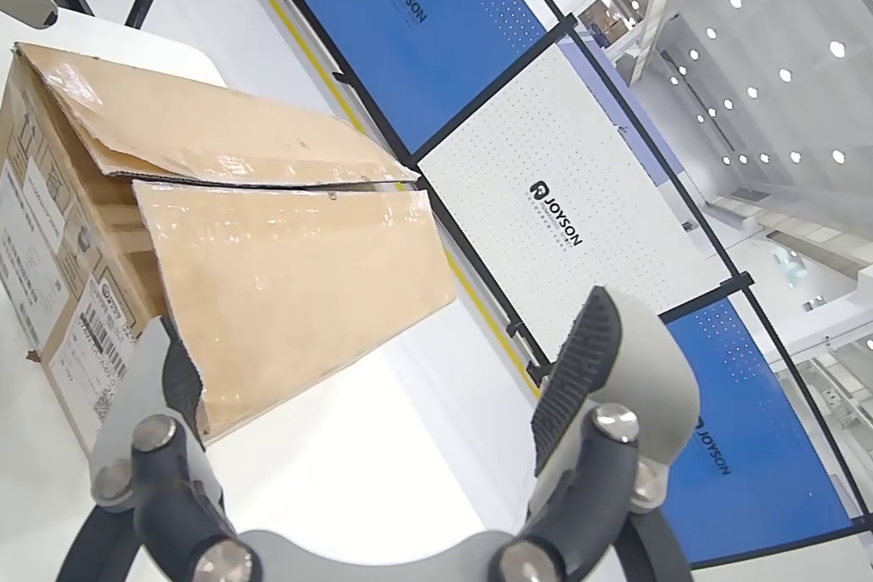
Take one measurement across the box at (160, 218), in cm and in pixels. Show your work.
Physical size ~ 29.6 cm
Endpoints: (10, 298), (343, 122)
Size in pixels = sqrt((343 - 10)**2 + (298 - 122)**2) = 377 px
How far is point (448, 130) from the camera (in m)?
2.346
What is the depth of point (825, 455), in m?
1.820
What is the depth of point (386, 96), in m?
2.458
